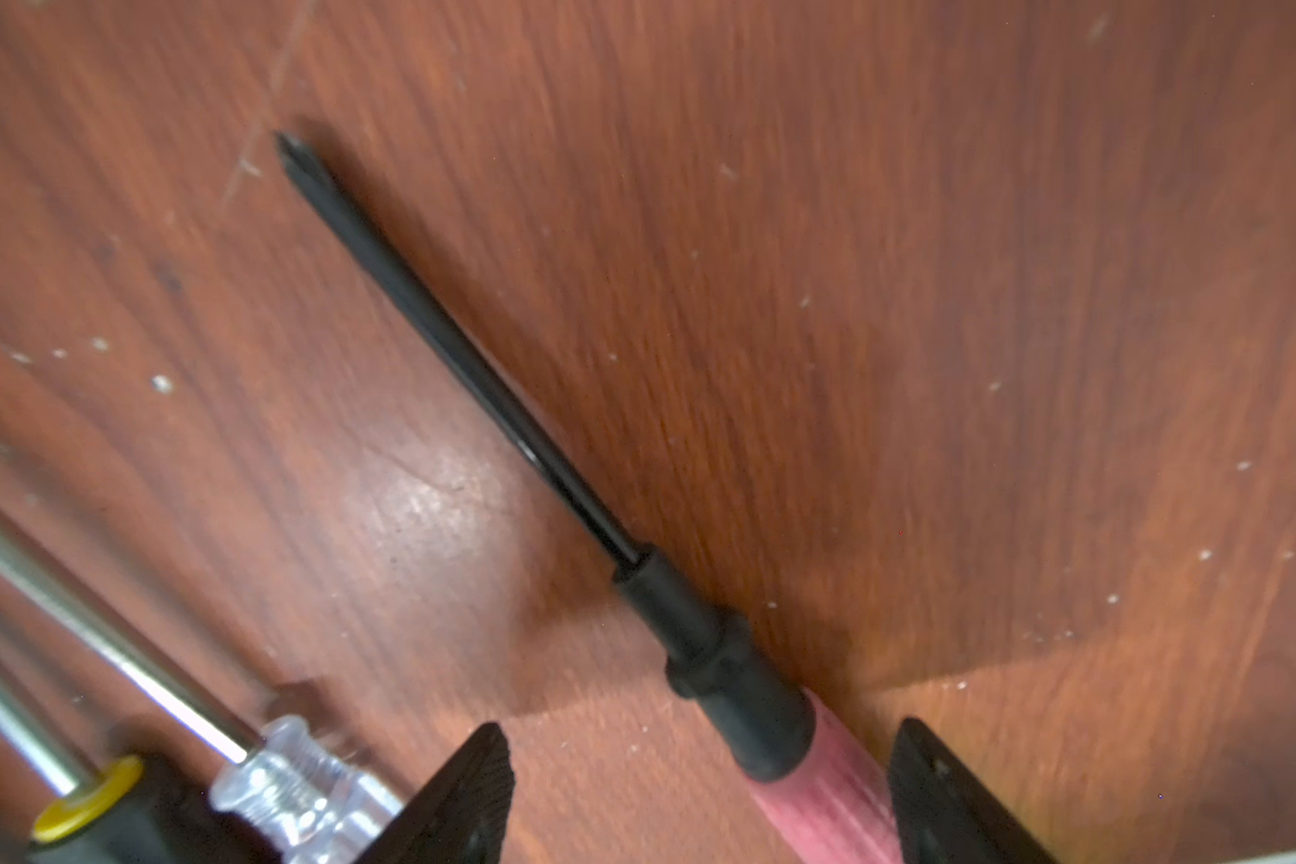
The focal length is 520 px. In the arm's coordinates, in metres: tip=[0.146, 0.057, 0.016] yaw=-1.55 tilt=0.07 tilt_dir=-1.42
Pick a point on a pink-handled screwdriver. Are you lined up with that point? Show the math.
Pink-handled screwdriver: pixel (821, 792)
Spot straight below the gripper: (712, 719)
Offset right in the picture ≈ 0.019 m
Offset up in the picture ≈ -0.004 m
Picture right, in the arm's axes = (cos(yaw), sin(yaw)) = (cos(-1.55), sin(-1.55)) = (0.021, -1.000)
Picture up, in the arm's axes = (-sin(yaw), cos(yaw)) = (1.000, 0.021)
Move = offset right × picture right + offset up × picture up = 0.019 × (0.021, -1.000) + (-0.004) × (1.000, 0.021) = (-0.004, -0.019) m
Goal = tip + move = (0.146, 0.057) + (-0.004, -0.019) = (0.142, 0.038) m
Length of the move = √((-0.004)² + (-0.019)²) = 0.019 m
Lined up (within 0.02 m)? 0.019 < 0.02, so yes
